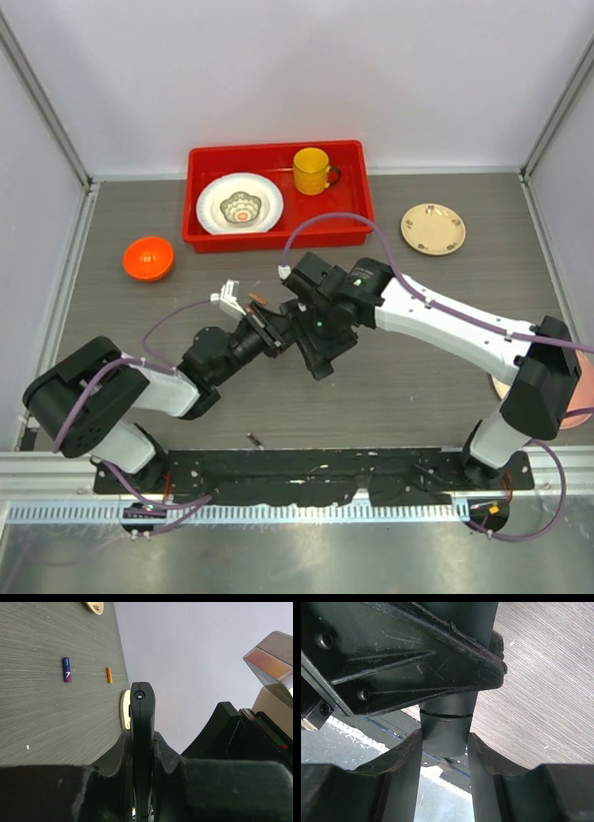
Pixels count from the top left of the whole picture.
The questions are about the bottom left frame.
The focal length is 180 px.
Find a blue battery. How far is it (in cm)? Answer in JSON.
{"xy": [66, 670], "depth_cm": 29.9}
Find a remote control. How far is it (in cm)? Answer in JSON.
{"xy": [142, 712], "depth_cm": 8.9}
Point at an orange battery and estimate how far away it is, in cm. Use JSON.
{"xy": [108, 675], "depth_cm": 49.0}
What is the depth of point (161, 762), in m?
0.081
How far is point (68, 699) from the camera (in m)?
0.301
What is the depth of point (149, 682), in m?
0.731
